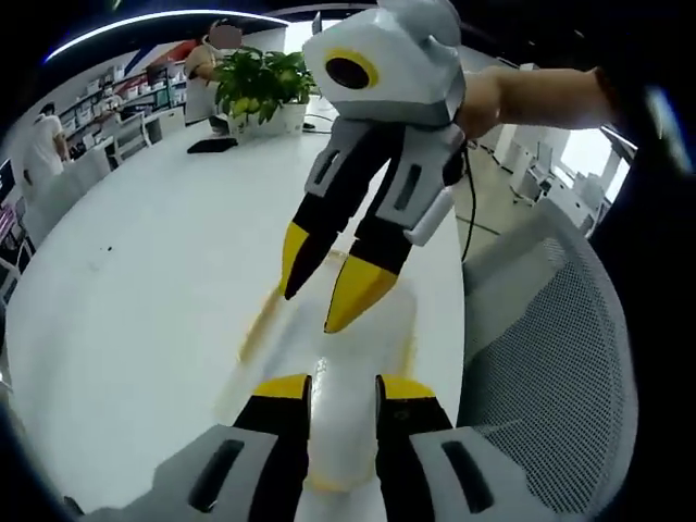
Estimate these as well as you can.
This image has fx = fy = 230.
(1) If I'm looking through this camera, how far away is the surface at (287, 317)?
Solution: 0.235 m
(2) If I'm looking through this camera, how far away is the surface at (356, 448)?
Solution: 0.155 m
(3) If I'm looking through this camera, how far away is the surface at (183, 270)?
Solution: 0.254 m
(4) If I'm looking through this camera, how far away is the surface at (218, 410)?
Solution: 0.158 m
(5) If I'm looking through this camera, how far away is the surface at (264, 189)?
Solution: 0.394 m
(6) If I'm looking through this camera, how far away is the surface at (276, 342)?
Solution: 0.214 m
